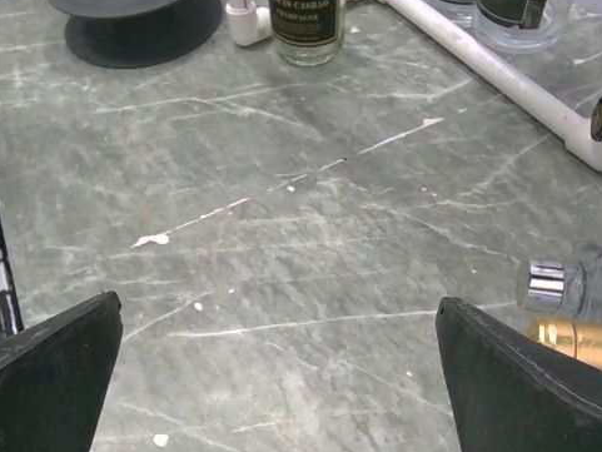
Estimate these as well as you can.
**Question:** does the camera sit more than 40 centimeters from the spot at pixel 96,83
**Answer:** yes

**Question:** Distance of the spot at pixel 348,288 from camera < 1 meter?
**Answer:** yes

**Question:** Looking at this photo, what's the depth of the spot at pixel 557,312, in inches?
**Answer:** 14.0 inches

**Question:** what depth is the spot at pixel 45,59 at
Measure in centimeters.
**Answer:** 65.7 centimeters

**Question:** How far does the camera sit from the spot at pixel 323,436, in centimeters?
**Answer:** 37.0 centimeters

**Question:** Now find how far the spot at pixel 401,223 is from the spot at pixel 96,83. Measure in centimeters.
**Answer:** 38.6 centimeters

